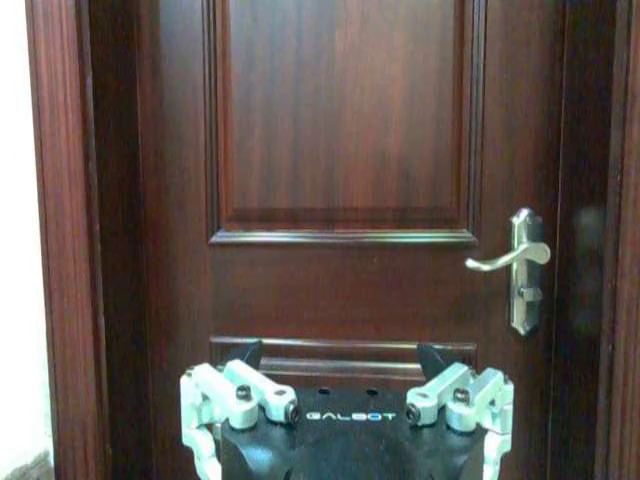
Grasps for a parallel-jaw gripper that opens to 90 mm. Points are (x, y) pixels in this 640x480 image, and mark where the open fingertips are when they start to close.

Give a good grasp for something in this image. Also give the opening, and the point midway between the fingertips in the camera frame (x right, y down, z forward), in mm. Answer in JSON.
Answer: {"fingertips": [[498, 240], [499, 271]], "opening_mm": 36, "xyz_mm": [262, 14, 486]}

